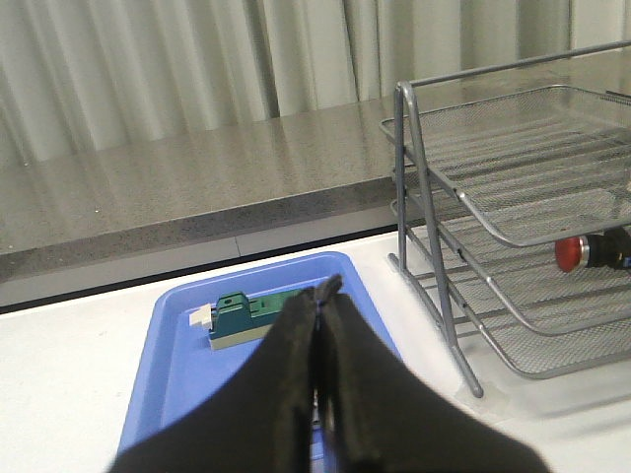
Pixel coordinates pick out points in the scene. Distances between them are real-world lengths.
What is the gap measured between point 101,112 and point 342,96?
0.619 m

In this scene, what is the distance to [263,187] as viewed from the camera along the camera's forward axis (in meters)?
0.785

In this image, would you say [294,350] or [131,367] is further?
[131,367]

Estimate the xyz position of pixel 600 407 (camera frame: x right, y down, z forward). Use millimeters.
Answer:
(237, 160, 405)

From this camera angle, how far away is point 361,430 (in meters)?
0.060

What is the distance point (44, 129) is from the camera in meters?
1.235

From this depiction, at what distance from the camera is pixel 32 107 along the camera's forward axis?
1.204 metres

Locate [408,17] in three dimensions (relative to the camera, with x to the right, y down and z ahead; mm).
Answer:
(241, -514, 1267)

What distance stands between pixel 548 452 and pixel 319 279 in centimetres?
35.2

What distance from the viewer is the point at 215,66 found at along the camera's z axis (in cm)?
122.4

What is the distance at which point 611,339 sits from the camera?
1.499 ft

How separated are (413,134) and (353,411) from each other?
1.339ft

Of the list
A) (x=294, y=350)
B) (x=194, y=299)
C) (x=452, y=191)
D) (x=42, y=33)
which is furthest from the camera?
(x=42, y=33)

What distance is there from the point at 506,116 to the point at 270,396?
67.1 centimetres

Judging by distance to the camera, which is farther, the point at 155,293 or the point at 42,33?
the point at 42,33

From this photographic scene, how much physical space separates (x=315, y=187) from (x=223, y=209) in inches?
5.61

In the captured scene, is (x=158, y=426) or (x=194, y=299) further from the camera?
(x=194, y=299)

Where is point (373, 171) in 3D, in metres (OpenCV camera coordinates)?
(0.090, -0.068, 0.764)

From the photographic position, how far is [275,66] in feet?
4.013

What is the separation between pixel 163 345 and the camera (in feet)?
1.842

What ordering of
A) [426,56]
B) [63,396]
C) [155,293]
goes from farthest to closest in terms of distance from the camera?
1. [426,56]
2. [155,293]
3. [63,396]

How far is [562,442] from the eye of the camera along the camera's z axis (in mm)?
385
